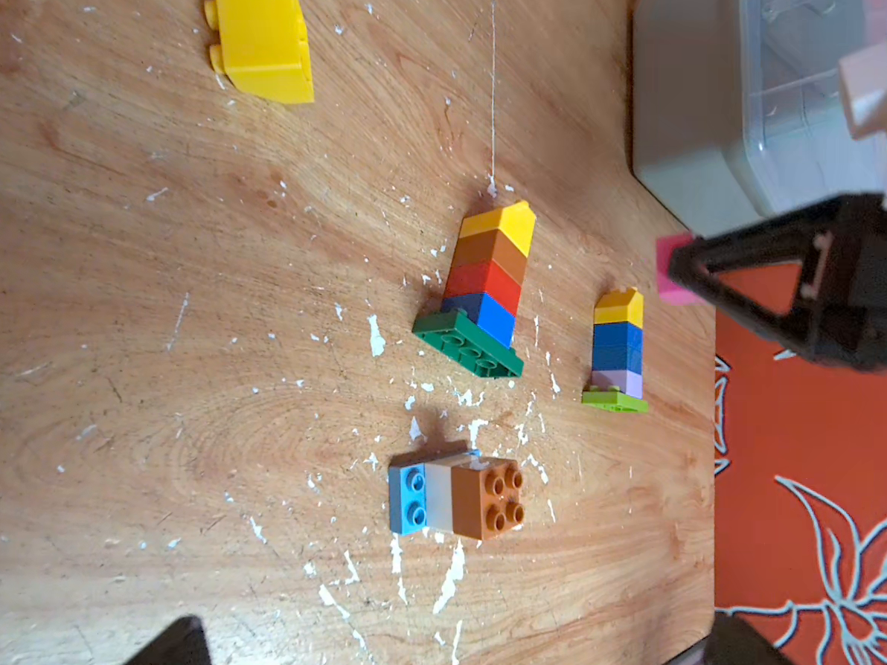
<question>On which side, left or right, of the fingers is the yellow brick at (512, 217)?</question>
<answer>Right</answer>
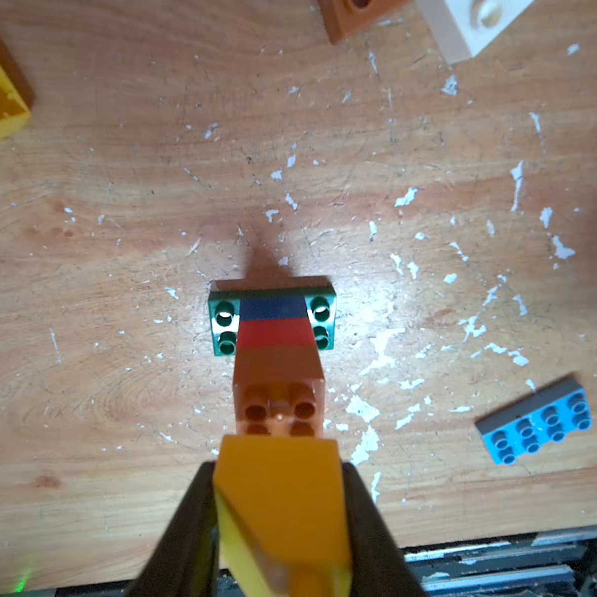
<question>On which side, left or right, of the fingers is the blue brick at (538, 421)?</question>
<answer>Right</answer>
